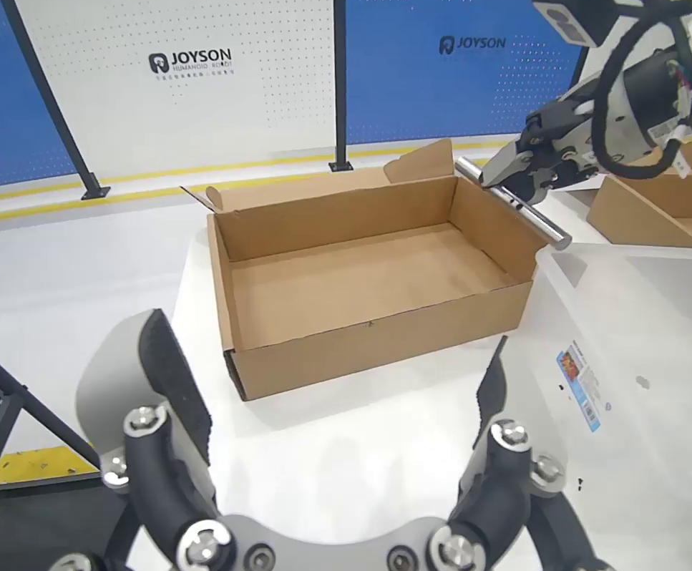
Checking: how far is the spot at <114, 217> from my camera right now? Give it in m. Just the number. 1.51
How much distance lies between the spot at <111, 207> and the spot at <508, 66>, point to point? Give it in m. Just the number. 2.02
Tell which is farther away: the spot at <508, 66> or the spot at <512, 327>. spot at <508, 66>
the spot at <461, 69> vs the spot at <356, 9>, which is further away spot at <461, 69>
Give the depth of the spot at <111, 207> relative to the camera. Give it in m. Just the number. 1.58
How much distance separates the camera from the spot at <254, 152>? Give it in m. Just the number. 1.72
